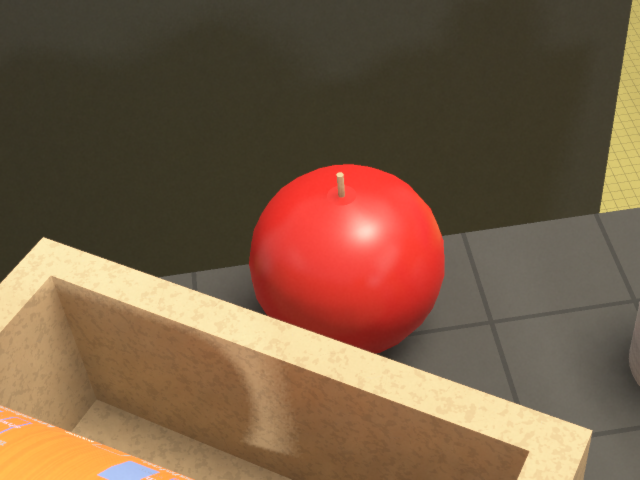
pixel 439,351 depth (centimetres) = 43
pixel 217,282 z-depth (centimetres) = 47
nearer of pixel 123,328 and pixel 373,105 = pixel 123,328
pixel 209,437 camera depth (centimetres) = 40
